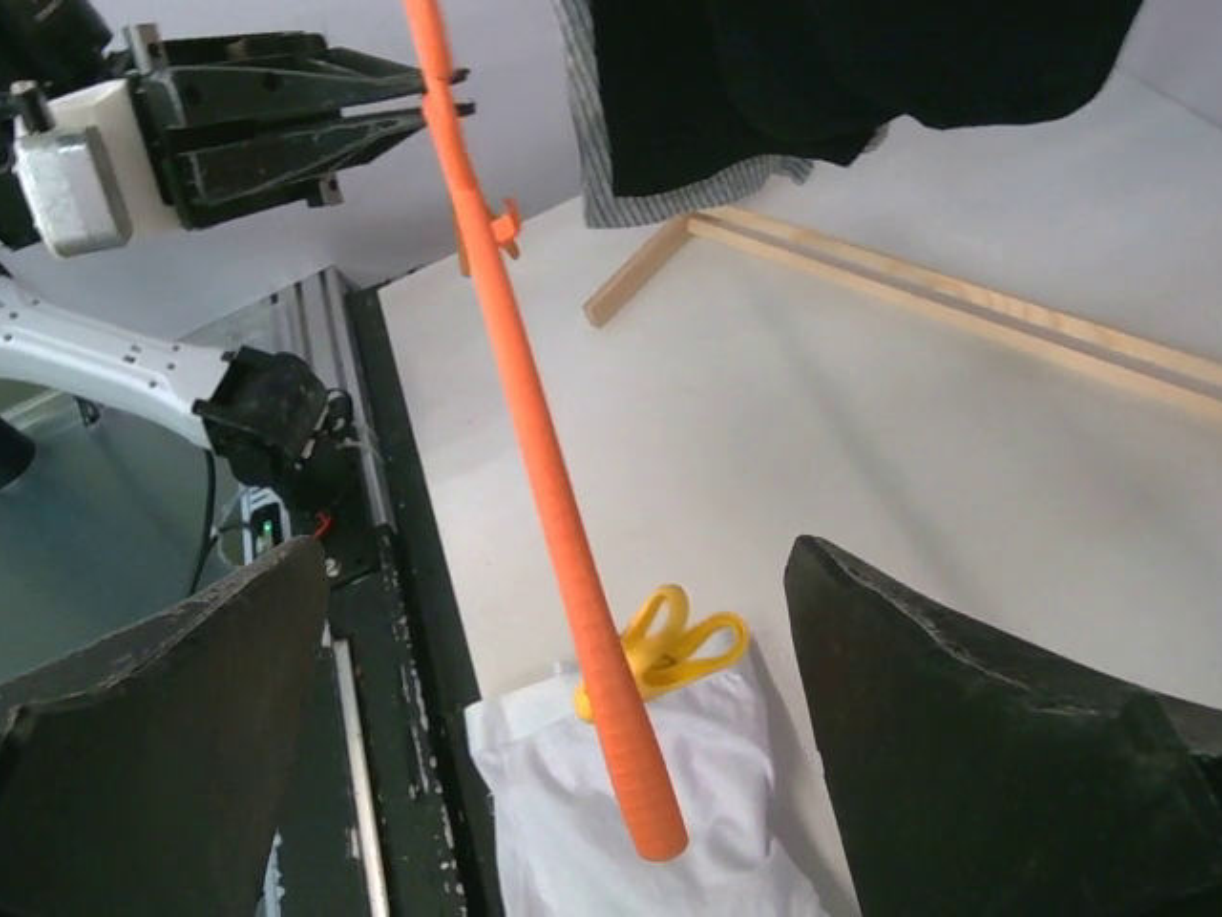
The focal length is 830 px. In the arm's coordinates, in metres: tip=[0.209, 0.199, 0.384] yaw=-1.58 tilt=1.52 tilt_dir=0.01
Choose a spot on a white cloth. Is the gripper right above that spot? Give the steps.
White cloth: at (573, 870)
Where the gripper would land: (779, 867)
Offset right in the picture ≈ -0.114 m
Offset up in the picture ≈ 0.008 m
Picture right, in the arm's axes = (cos(yaw), sin(yaw)) = (cos(-1.58), sin(-1.58)) = (-0.009, -1.000)
Picture up, in the arm's axes = (-sin(yaw), cos(yaw)) = (1.000, -0.009)
Move = offset right * picture right + offset up * picture up = -0.114 * (-0.009, -1.000) + 0.008 * (1.000, -0.009) = (0.009, 0.114) m
Goal = tip + move = (0.209, 0.199) + (0.009, 0.114) = (0.218, 0.313) m
Distance to move = sqrt(0.009^2 + 0.114^2) = 0.114 m
Lined up (within 0.02 m)? 0.114 >= 0.02, so no
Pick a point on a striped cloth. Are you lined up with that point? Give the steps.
Striped cloth: at (611, 211)
Where the gripper would land: (779, 867)
Offset right in the picture ≈ -0.035 m
Offset up in the picture ≈ 0.358 m
Picture right, in the arm's axes = (cos(yaw), sin(yaw)) = (cos(-1.58), sin(-1.58)) = (-0.009, -1.000)
Picture up, in the arm's axes = (-sin(yaw), cos(yaw)) = (1.000, -0.009)
Move = offset right * picture right + offset up * picture up = -0.035 * (-0.009, -1.000) + 0.358 * (1.000, -0.009) = (0.358, 0.032) m
Goal = tip + move = (0.209, 0.199) + (0.358, 0.032) = (0.567, 0.231) m
Distance to move = sqrt(0.358^2 + 0.032^2) = 0.359 m
Lined up (within 0.02 m)? 0.359 >= 0.02, so no
